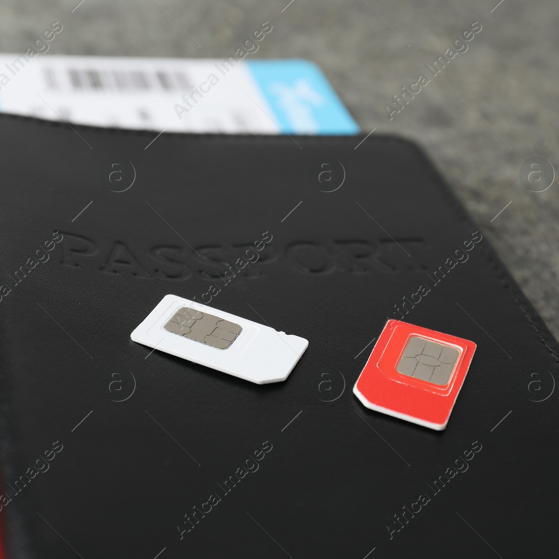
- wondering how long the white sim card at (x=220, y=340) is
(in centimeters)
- 2.3 cm
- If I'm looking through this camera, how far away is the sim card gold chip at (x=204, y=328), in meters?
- 0.154 m
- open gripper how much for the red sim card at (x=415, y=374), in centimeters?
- 1.7 cm
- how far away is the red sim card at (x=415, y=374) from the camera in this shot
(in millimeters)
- 152 mm
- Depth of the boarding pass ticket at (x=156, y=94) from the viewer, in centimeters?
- 23.9 cm
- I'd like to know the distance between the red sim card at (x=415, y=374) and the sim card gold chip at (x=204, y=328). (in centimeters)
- 3.2 cm
